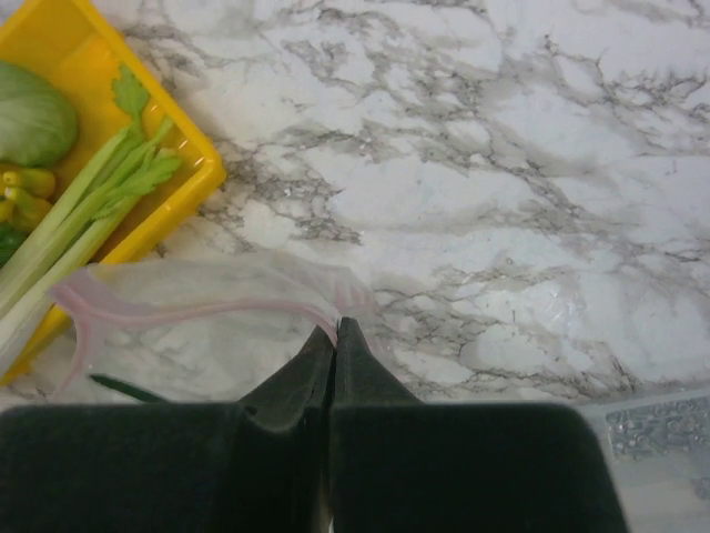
pixel column 443, row 253 depth value (inches):
16.6
pixel column 647, row 392 distance from lens (inches):
15.6
front-most of pixel column 27, row 203, pixel column 71, row 93:
pixel column 27, row 203
